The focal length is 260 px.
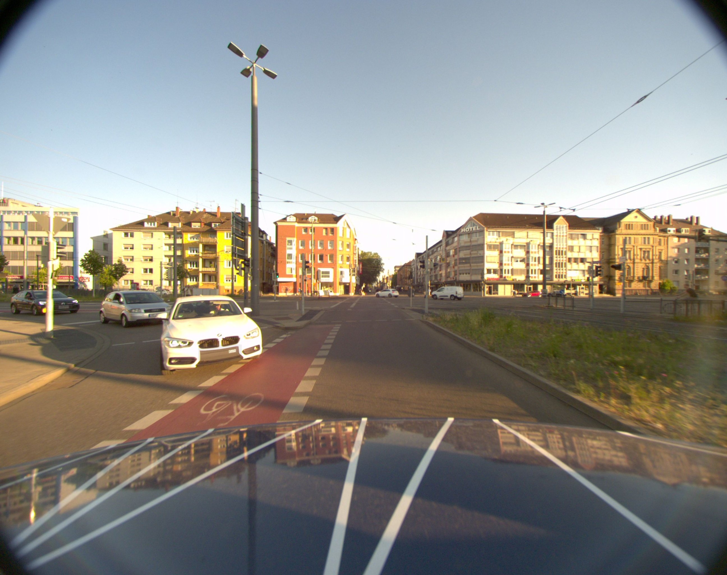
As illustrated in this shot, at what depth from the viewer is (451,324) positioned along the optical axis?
347 inches

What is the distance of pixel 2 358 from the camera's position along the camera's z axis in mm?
6717

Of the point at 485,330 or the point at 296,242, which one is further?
the point at 296,242

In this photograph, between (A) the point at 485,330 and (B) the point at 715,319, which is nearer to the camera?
(A) the point at 485,330

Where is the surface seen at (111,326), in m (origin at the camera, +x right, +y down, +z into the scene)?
(-11.62, 1.65, 11.71)

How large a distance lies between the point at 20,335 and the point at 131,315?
3466mm

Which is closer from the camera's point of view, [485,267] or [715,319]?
[715,319]

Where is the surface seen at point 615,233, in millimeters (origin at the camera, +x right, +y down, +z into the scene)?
(62809, -14203, 63904)

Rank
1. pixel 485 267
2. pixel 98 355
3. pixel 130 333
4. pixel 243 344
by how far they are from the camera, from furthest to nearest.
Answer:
1. pixel 485 267
2. pixel 130 333
3. pixel 98 355
4. pixel 243 344

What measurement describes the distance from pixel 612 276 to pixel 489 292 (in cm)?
3292

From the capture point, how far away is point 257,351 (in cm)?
532

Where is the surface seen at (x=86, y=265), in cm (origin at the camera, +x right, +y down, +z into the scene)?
(-2998, -265, 2749)

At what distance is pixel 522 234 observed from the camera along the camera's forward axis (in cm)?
6165

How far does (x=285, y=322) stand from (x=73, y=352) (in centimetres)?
689

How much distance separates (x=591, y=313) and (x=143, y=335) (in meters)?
23.4

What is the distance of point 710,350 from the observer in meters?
5.88

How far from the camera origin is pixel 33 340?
8.68 meters

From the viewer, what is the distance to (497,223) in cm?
6366

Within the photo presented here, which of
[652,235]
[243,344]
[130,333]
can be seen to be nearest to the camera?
[243,344]

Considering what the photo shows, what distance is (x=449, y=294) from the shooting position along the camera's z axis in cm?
3385

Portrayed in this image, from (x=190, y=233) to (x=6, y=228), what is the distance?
3972 centimetres

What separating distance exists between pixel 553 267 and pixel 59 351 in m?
78.2

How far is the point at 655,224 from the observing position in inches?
2538
